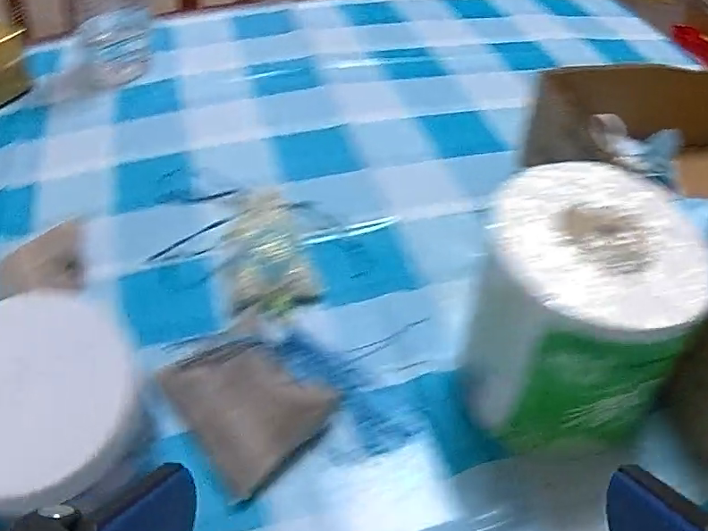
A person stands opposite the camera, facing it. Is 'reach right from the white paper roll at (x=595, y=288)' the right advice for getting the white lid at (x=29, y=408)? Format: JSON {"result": "yes"}
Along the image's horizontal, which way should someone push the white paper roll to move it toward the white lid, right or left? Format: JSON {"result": "left"}
